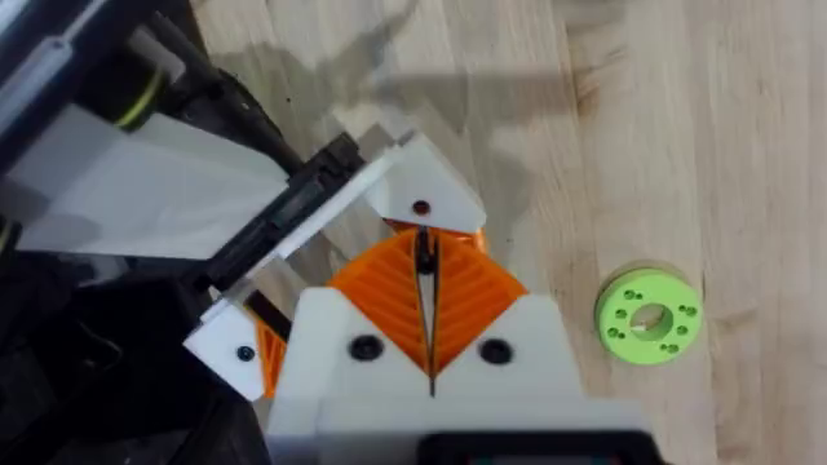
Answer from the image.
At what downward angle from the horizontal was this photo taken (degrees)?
74 deg
